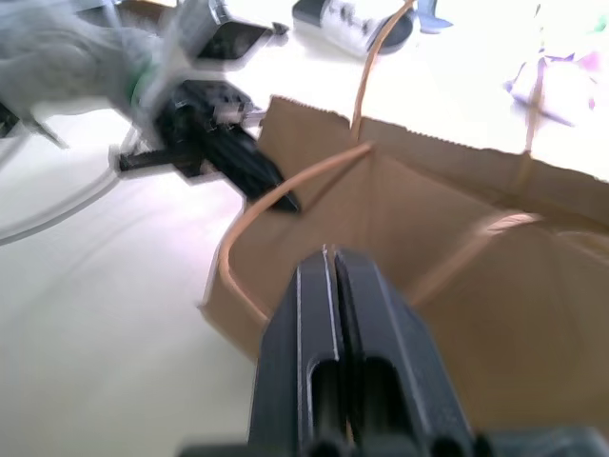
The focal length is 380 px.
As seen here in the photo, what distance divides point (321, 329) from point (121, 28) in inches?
10.41

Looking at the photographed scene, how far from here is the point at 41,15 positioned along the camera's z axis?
219mm

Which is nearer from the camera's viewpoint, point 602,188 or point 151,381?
point 602,188

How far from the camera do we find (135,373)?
23.9 centimetres

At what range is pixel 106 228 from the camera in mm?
327

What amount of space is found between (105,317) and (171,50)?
188mm

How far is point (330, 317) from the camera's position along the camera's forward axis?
0.225 feet

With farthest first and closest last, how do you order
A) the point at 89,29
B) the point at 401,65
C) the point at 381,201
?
1. the point at 401,65
2. the point at 89,29
3. the point at 381,201

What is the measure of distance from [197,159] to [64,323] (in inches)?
6.03

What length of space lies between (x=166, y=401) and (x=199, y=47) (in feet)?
0.70

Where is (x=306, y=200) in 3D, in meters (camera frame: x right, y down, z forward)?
(0.003, -0.014, 0.186)

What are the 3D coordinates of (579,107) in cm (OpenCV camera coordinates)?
(33.9, -14.7, 44.7)

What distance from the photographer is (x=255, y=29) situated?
0.22 metres

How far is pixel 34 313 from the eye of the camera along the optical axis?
0.885ft

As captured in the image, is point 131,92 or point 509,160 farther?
point 131,92

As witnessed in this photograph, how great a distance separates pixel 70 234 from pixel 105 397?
0.16 metres

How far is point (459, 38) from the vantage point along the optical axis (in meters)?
0.62

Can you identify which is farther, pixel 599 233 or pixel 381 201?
pixel 381 201

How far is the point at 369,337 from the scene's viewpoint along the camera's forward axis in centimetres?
6.4

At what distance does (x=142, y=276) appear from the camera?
0.29 m

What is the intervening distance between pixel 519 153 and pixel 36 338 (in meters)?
0.31

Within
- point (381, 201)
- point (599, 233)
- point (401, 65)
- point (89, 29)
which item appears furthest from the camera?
point (401, 65)

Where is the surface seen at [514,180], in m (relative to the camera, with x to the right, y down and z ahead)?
(0.082, -0.018, 0.142)
